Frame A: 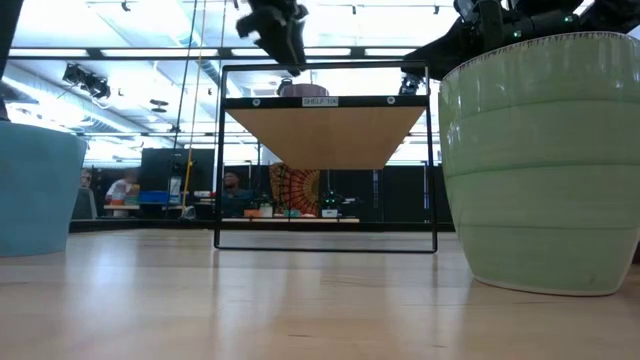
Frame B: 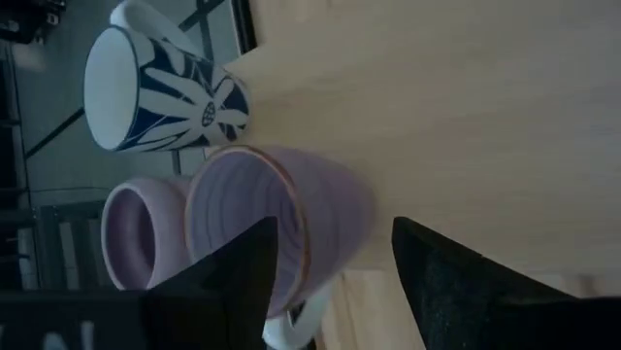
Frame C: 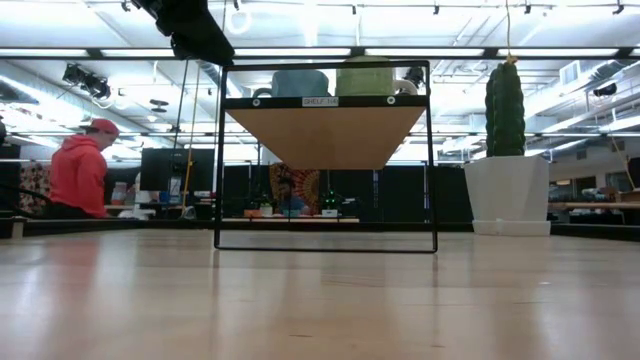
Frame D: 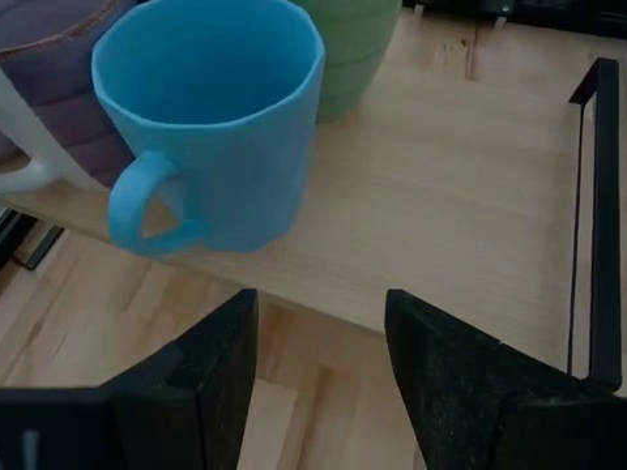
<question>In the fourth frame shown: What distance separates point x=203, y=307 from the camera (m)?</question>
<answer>Approximately 0.356 m.</answer>
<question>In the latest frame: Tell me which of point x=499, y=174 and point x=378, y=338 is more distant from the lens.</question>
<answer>Point x=499, y=174, by depth.</answer>
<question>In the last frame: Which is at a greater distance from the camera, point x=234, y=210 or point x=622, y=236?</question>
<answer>Point x=622, y=236 is deeper.</answer>
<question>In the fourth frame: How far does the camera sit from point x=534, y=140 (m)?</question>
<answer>Roughly 0.266 m.</answer>
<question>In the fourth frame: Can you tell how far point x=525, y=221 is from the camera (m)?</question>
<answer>That's 0.234 m.</answer>
